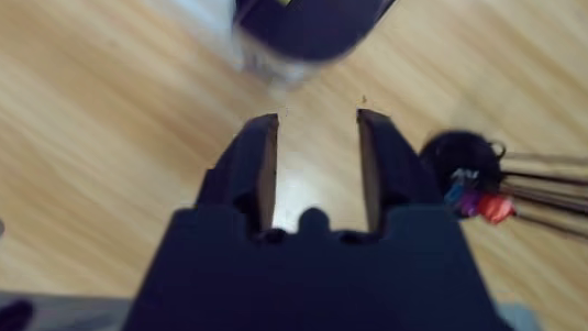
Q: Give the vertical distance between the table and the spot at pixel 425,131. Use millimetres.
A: 0 mm
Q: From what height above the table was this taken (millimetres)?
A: 366 mm
